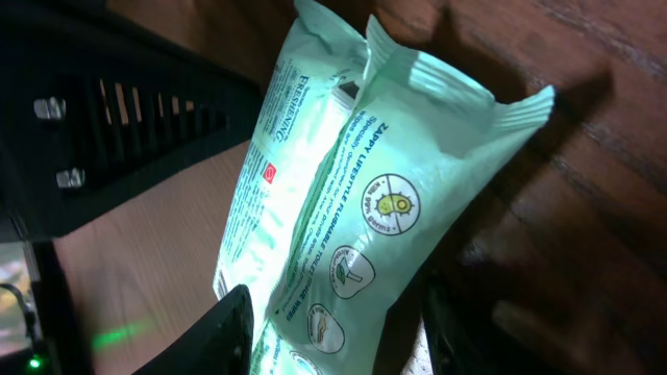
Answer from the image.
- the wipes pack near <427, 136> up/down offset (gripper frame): Up: 5.0 centimeters
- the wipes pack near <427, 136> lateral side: Right
